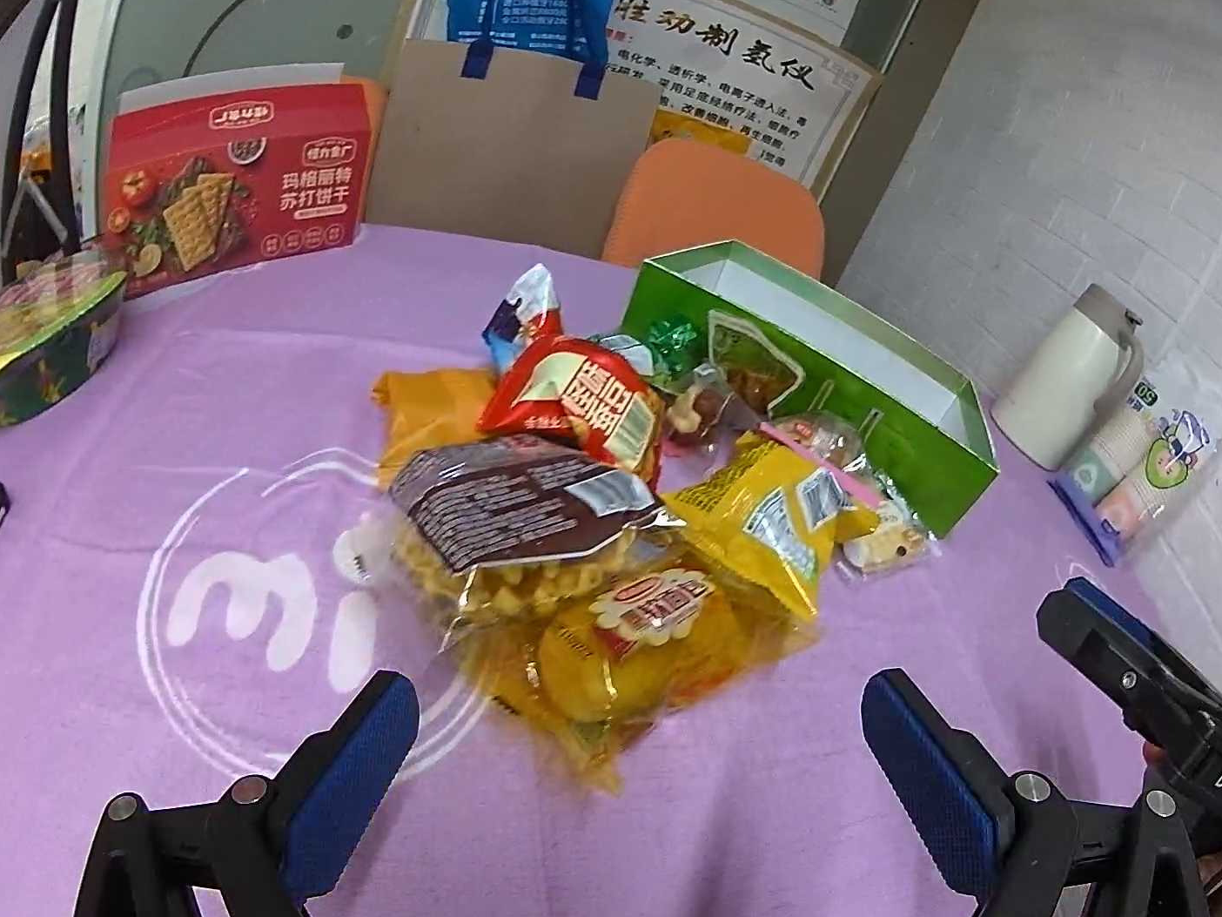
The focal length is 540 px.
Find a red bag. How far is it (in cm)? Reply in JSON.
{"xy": [583, 409], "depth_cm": 22.8}
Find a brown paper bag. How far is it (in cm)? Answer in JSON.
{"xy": [509, 144], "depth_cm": 64.6}
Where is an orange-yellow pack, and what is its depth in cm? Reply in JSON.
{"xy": [640, 649], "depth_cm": 15.5}
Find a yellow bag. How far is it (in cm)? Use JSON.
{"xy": [770, 509], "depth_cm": 22.5}
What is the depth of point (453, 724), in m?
0.157
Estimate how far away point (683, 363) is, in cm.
31.5
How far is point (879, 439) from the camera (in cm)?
32.1
